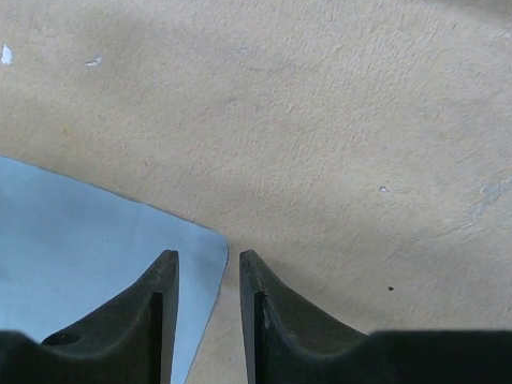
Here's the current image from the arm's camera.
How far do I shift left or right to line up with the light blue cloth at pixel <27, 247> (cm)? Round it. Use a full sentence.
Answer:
With respect to the gripper tips, the lateral displacement of the light blue cloth at pixel <27, 247> is 8cm left.
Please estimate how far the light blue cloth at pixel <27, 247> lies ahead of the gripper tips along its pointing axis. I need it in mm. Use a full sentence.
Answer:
For the fingertips to be even with the light blue cloth at pixel <27, 247>, the arm must advance 24mm.
